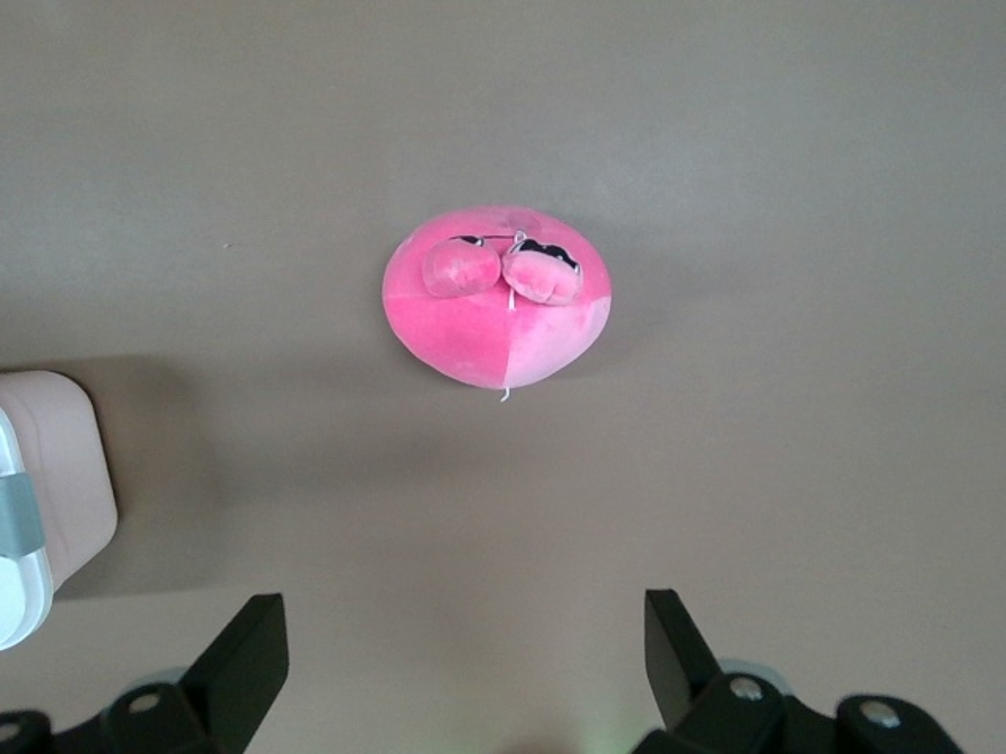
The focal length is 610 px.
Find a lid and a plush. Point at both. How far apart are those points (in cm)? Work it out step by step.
Lid: pixel (25, 580), depth ≈ 48.3 cm
Plush: pixel (497, 294), depth ≈ 43.0 cm
Difference across the image ≈ 43.9 cm
Depth difference = 48.3 − 43.0 = 5.3 cm
Distance = √(difference across the image² + depth difference²) = √(43.9² + 5.3²) = 44.2 cm
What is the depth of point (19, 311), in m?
0.593
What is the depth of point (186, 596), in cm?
65.0
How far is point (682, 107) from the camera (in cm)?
54.0
